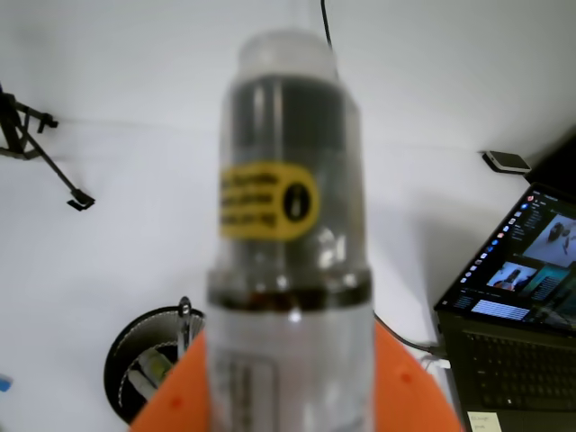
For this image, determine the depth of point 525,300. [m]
0.491 m
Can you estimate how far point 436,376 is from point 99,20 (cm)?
64.7 cm
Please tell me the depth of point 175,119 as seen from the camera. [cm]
52.4 cm
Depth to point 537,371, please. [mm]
474 mm
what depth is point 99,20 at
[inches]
15.1 in
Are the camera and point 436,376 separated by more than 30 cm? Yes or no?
yes
